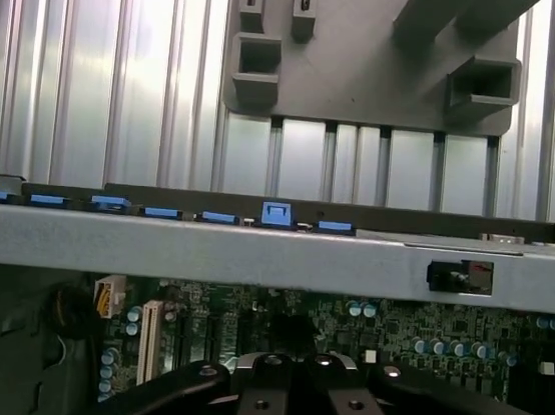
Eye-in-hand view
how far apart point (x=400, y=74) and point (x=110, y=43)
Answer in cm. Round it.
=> 21 centimetres
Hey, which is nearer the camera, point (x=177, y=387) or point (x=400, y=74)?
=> point (x=177, y=387)
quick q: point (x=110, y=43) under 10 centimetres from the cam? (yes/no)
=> no
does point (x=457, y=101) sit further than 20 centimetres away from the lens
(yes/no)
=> yes
